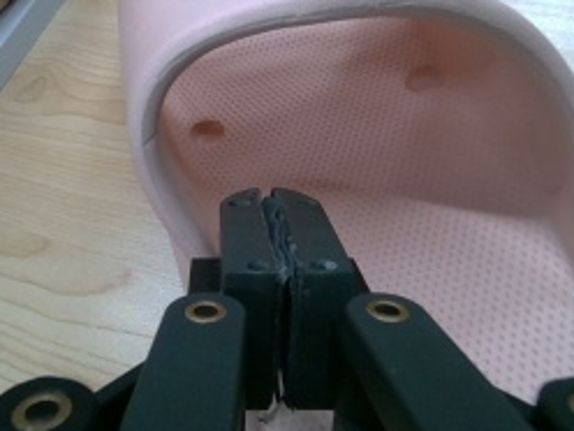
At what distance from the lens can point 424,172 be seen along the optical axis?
0.16 metres

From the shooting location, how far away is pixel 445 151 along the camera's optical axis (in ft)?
0.53

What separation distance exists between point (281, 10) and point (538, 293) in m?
0.09

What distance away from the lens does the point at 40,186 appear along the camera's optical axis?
0.17 m

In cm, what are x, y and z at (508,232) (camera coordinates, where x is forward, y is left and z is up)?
(14.0, -5.7, -0.4)

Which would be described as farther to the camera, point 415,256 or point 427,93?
point 427,93

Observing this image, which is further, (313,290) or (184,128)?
(184,128)

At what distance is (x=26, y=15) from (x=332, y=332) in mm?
200

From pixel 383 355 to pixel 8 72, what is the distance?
0.20 meters

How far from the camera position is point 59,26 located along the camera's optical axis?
21.2 cm

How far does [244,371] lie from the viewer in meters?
0.06

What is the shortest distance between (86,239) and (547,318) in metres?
0.13

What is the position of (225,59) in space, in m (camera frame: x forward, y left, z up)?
(0.187, 0.023, 0.059)

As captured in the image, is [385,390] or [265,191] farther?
[265,191]

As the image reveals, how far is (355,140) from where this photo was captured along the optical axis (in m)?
0.17

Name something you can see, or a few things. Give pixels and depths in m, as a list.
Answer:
- loose pink slipper (433,161): 0.163 m

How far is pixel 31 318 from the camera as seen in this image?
0.15 m

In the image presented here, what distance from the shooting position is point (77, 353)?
14.5 centimetres
